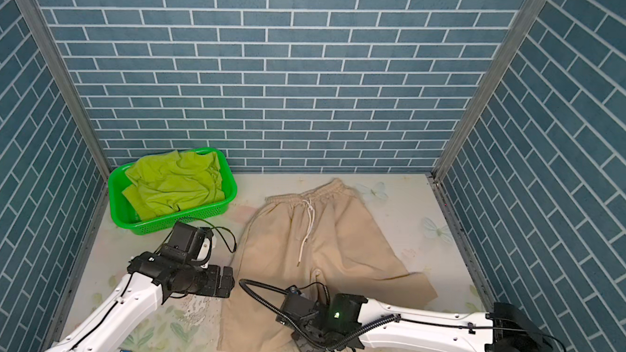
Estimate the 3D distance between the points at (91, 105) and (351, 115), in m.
0.813
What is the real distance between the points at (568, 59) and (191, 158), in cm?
101.4
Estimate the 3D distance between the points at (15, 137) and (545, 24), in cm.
128.1
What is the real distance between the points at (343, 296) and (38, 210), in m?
0.778
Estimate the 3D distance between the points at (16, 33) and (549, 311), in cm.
140.7
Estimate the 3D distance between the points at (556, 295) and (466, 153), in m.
0.516
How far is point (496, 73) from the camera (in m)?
0.965
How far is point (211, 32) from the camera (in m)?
0.901
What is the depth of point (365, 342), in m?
0.548
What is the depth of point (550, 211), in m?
0.795
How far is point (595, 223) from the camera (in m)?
0.691
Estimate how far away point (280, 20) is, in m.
0.878
